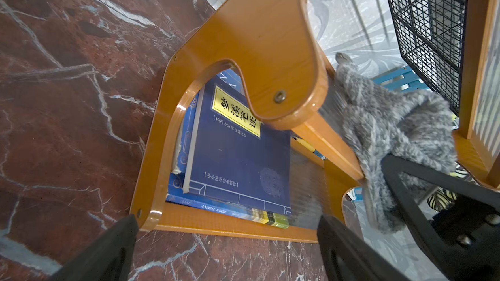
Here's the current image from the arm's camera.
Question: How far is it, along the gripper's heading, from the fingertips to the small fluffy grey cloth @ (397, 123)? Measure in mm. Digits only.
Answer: 92

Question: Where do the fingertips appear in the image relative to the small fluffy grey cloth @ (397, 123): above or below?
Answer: below

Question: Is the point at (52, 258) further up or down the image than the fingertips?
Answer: down

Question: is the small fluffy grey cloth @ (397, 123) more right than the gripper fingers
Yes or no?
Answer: yes

